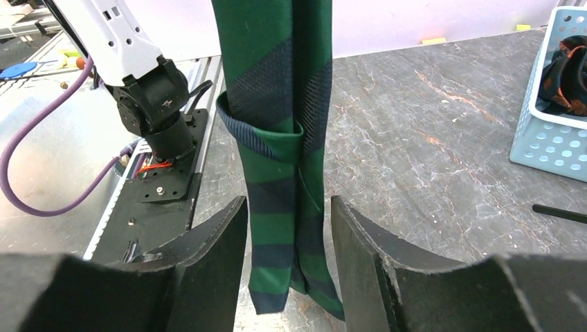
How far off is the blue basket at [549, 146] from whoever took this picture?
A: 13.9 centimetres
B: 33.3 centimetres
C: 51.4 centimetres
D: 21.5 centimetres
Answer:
B
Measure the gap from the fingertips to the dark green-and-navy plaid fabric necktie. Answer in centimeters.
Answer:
1.1 centimetres.
